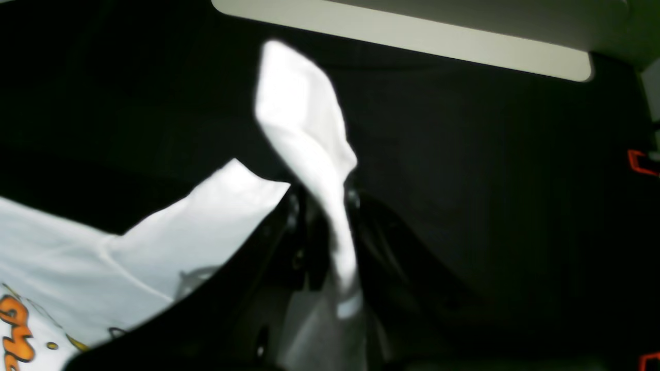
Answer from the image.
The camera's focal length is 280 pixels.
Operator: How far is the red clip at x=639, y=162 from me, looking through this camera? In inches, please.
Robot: Maybe 14.6 inches.
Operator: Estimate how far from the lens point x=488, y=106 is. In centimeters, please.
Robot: Point x=488, y=106 sits about 38.3 centimeters away.
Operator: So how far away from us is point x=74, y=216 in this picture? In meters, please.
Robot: Estimated at 0.288 meters.
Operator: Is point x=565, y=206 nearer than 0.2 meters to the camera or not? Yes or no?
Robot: no
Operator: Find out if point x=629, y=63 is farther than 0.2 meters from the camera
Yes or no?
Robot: yes
